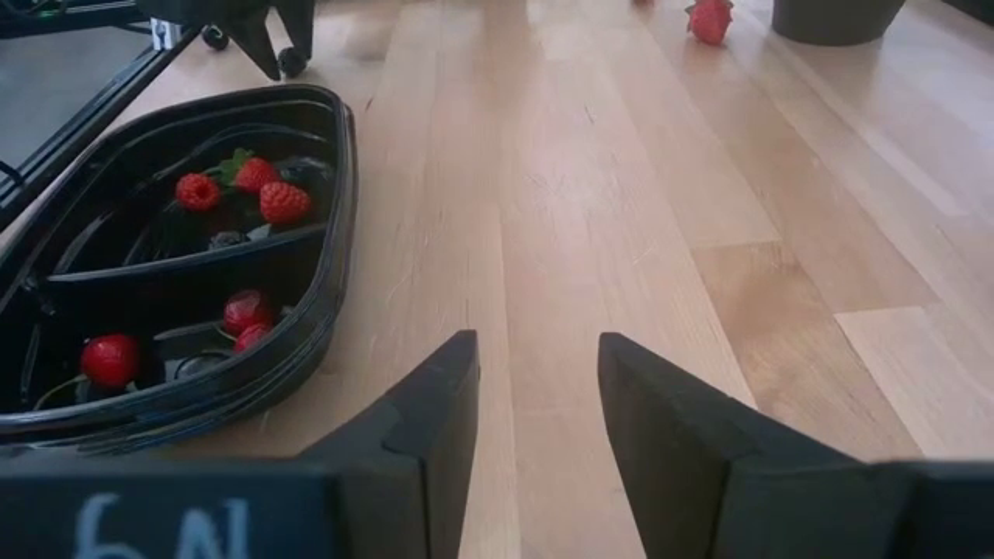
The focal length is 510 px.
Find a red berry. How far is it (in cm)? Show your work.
Position in the image: (284, 201)
Edge pixels: (261, 203), (309, 203)
Apparent size = 309 - 261 = 48 px
Physical size ≈ 2.6 cm
Depth = focal length * physical size / apparent size = 510 * 2.6 / 48 = 27.6 cm
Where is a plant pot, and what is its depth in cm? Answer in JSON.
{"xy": [816, 22], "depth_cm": 37.6}
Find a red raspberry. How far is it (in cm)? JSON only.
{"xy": [198, 193], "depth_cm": 30.5}
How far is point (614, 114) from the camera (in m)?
0.346
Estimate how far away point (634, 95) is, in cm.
36.2
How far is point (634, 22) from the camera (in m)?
0.451
